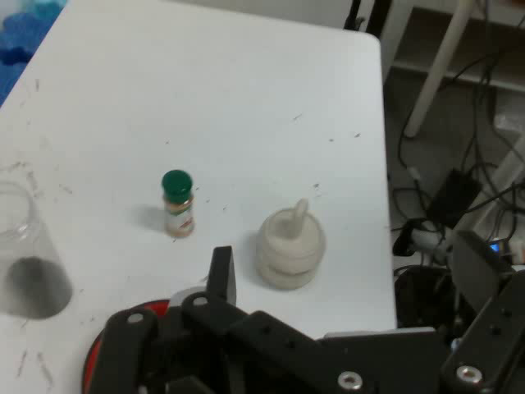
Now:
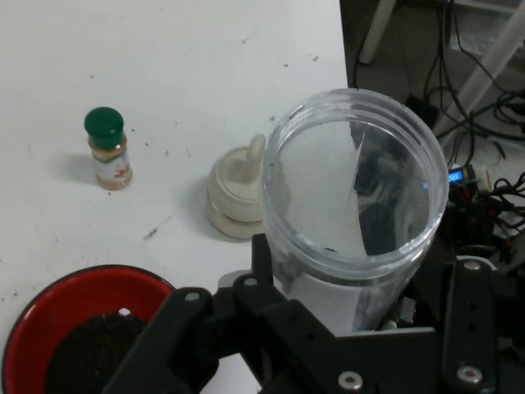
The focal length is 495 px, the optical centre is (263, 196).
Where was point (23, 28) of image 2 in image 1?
[115, 101]
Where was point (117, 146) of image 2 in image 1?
[186, 202]
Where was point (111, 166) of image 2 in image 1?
[178, 217]
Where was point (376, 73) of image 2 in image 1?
[420, 147]
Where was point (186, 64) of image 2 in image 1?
[245, 135]
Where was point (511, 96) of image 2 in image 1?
out of view
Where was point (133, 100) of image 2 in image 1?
[199, 164]
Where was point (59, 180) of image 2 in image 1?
[134, 227]
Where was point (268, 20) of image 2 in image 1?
[318, 100]
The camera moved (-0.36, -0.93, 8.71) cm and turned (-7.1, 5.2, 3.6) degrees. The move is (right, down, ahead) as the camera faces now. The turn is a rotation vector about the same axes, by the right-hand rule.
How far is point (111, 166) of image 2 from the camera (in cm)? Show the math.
Same point in image 1: (178, 217)
Lens distortion: small
Without the rotation = (178, 217) rotated by (7.1, -5.2, -3.6) degrees = (130, 162)
Disparity in x = 130 - 111 = 19 px
Pixels from centre = 130 - 263 = -133 px
Depth = (focal length * move right - pixels from centre * move ahead) / disparity = (495 * (-0.36) - (-133) * 8.71) / 19 = (-178.2 - (-1158.43)) / 19 = 980.23 / 19 = 51.6 cm
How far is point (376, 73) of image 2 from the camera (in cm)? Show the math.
Same point in image 1: (420, 147)
Lens distortion: small
Without the rotation = (420, 147) rotated by (7.1, -5.2, -3.6) degrees = (369, 77)
Disparity in x = 369 - 376 = -7 px, too small to triangulate
Depth ~ 150.1 cm
